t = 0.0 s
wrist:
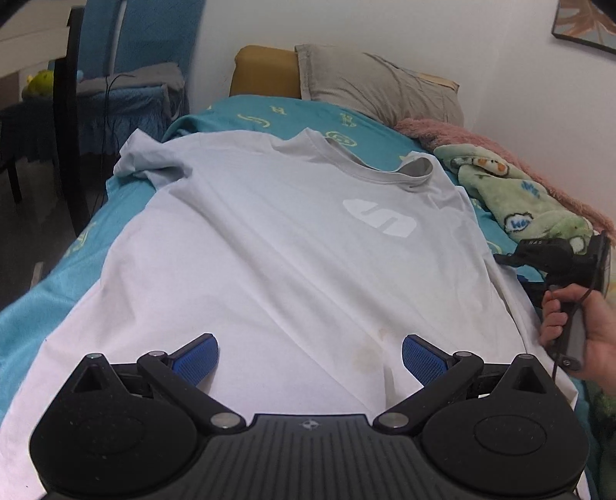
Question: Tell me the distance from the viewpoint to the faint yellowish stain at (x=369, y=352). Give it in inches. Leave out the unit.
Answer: 7.8

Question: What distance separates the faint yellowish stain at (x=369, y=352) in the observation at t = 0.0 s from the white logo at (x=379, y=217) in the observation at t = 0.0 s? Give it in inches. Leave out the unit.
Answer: 8.1

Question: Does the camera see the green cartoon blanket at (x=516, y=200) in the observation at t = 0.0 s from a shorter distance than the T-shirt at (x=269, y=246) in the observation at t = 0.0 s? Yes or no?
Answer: no

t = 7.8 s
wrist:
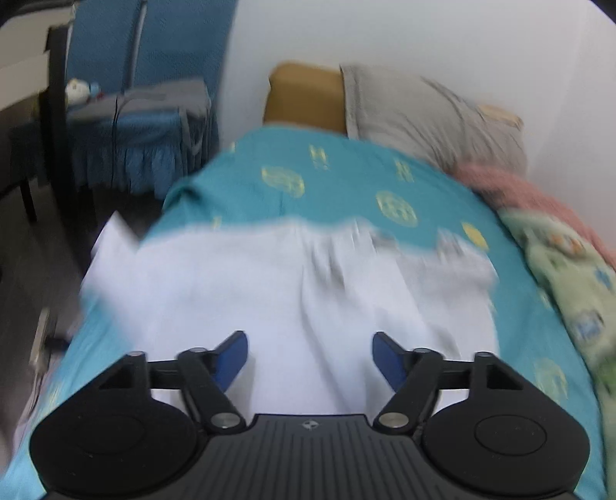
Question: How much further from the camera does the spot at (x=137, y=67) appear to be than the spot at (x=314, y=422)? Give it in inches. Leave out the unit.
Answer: 26.1

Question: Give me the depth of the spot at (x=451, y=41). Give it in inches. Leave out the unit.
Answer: 27.0

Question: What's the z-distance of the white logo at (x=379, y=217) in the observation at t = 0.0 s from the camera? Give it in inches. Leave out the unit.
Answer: 13.9

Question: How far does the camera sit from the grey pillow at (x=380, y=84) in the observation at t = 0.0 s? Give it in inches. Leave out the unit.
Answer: 32.8

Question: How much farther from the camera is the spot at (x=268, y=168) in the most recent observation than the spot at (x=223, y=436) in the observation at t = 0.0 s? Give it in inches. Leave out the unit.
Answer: 15.2

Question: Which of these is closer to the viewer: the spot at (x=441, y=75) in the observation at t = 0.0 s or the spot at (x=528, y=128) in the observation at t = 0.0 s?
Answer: spot at (x=528, y=128) in the observation at t = 0.0 s

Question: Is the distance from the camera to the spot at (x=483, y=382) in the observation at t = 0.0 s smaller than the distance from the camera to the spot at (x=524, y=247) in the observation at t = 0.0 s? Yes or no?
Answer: yes

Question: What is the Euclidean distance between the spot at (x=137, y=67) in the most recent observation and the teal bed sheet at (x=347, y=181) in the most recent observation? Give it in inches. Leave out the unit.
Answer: 38.7

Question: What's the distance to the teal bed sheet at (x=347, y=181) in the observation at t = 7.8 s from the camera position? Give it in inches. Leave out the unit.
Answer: 19.4

